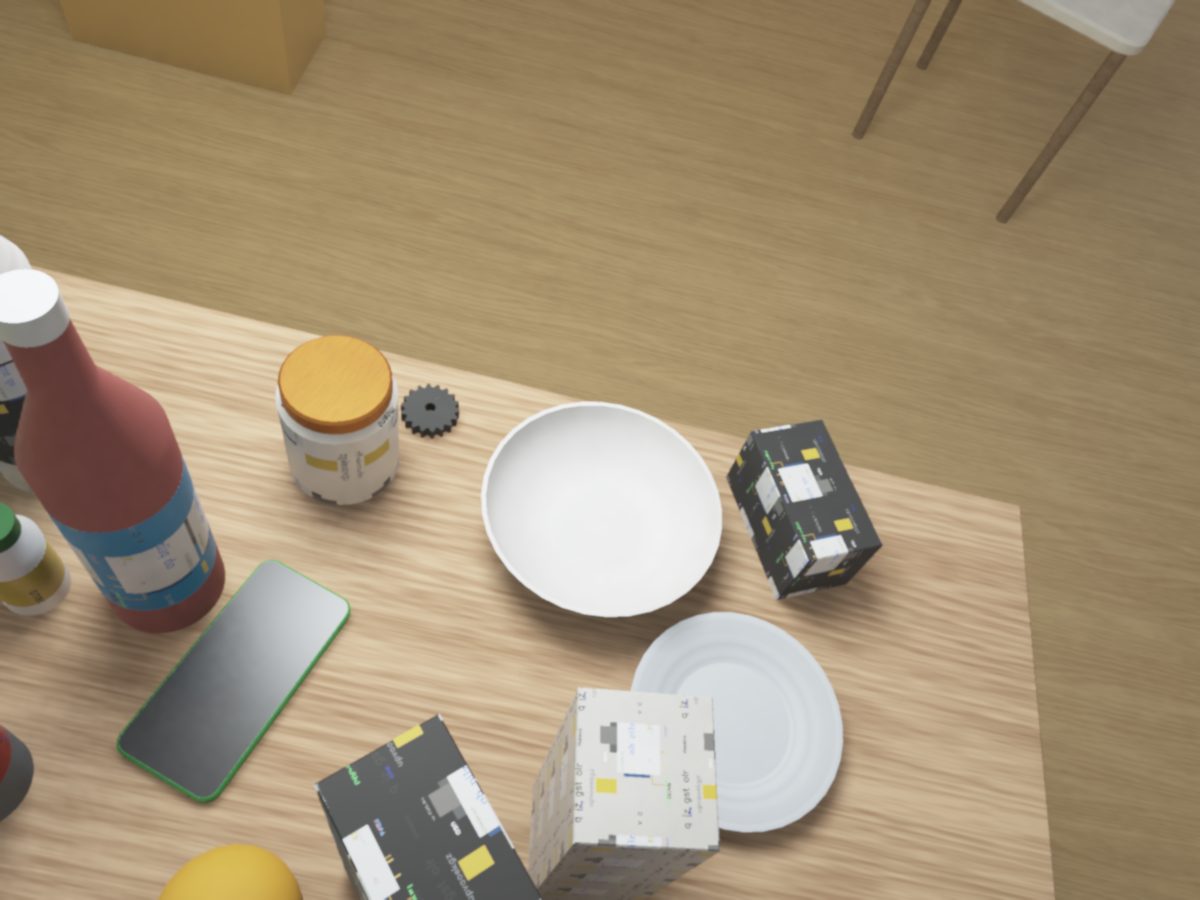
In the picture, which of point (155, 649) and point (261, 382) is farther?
point (261, 382)

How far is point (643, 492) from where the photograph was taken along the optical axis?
0.756 m

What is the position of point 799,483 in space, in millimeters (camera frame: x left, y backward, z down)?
(-150, -707, 25)

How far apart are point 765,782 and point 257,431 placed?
460mm

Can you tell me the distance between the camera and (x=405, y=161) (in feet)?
6.252

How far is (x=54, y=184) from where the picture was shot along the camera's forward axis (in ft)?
5.647

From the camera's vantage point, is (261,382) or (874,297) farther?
(874,297)

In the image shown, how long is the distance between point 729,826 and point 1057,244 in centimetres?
190.7

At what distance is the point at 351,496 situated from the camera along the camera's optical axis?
2.290 ft

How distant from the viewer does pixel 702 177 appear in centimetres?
203.3

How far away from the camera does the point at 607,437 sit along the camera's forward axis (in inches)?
29.92

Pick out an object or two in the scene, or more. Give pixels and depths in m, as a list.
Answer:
- bottle (107, 468): 0.480 m
- box (624, 796): 0.434 m

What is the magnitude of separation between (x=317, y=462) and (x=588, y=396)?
1.034m

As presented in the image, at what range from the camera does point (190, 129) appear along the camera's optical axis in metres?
1.852

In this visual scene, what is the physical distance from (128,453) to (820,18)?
2.395m

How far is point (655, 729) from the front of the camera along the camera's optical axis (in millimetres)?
453

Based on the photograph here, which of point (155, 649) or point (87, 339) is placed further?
point (87, 339)

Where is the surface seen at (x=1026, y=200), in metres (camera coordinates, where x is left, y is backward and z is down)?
(-0.987, -2.181, -0.578)
